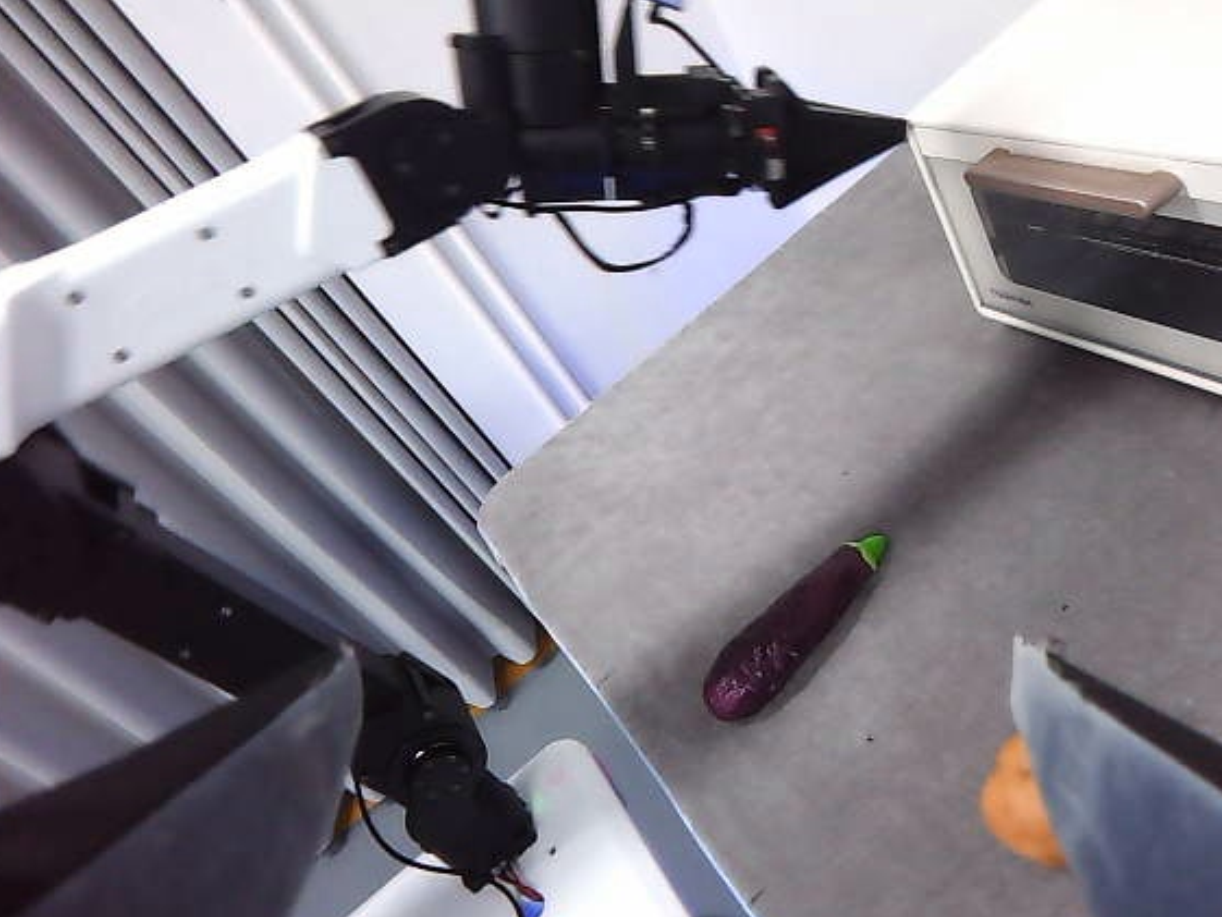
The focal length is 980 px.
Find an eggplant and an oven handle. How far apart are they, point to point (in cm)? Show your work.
Eggplant: at (761, 658), depth ≈ 62.7 cm
Oven handle: at (1129, 192), depth ≈ 51.4 cm
Difference across the image ≈ 32.2 cm
Depth difference = 62.7 - 51.4 = 11.3 cm
Straight-line distance = √(difference across the image² + depth difference²) = √(32.2² + 11.3²) = 34.1 cm
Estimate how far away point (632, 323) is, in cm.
163.4
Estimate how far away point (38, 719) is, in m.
1.53
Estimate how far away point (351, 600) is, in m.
1.66
